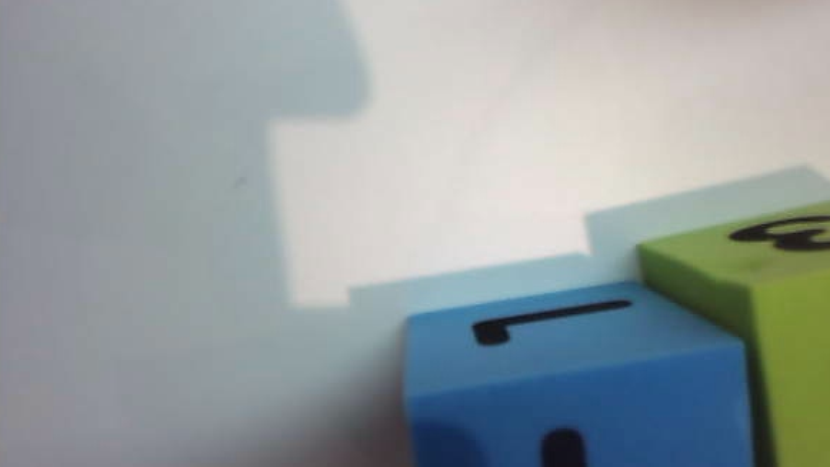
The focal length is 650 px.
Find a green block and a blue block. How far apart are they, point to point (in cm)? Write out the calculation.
Green block: at (805, 287), depth ~ 9.3 cm
Blue block: at (579, 417), depth ~ 9.4 cm
Gap in the image plane ~ 3.7 cm
Depth gap = 9.4 - 9.3 = 0.1 cm
Distance = sqrt(gap in the image plane**2 + depth gap**2) = sqrt(3.7**2 + 0.1**2) = 3.7 cm
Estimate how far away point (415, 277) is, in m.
0.144
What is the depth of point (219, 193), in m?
0.139
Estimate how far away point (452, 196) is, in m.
0.142
